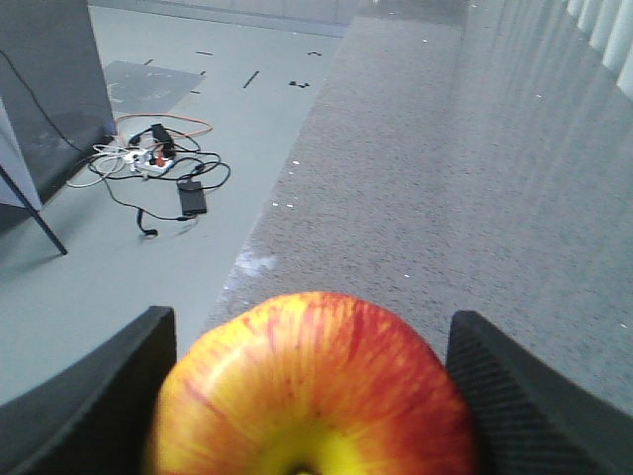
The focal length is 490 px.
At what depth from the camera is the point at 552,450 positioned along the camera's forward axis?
7.4 centimetres

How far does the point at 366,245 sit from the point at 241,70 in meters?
2.83

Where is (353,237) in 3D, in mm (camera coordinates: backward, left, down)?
(-672, -53, 22)

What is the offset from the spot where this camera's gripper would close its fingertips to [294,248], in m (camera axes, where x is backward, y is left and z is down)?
(-0.530, 0.028, 0.005)

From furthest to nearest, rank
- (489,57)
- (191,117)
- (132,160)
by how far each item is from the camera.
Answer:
(191,117)
(132,160)
(489,57)

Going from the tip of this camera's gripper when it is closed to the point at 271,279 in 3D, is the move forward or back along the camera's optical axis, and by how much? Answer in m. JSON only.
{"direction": "forward", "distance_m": 0.483}

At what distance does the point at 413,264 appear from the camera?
63.8 cm

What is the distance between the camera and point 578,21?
4.995 feet

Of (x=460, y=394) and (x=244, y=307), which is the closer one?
(x=460, y=394)

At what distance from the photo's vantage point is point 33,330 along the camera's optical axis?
5.124 ft

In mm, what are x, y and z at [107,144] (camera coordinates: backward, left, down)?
(-2410, 1020, -380)

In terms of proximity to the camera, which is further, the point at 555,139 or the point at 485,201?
the point at 555,139

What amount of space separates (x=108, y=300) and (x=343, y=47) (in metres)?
1.14

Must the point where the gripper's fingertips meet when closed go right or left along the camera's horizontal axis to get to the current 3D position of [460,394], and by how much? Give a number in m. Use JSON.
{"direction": "right", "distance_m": 0.032}

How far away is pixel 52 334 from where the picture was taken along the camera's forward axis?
5.091 feet

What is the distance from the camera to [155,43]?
3.52m

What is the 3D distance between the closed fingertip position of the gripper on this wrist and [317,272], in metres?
0.50

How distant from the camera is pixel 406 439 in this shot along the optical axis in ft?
0.29

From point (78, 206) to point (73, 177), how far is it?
0.22m

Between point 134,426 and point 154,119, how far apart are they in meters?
2.76

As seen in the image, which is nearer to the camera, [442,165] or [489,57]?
[442,165]

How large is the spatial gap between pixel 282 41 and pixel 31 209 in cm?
250.4

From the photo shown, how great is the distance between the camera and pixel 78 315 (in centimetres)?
161.5

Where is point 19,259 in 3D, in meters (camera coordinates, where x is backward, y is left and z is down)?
(-1.797, 1.080, 0.136)

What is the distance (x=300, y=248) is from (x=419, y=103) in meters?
0.52

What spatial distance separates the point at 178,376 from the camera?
4.00 inches

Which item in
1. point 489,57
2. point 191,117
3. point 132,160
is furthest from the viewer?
point 191,117
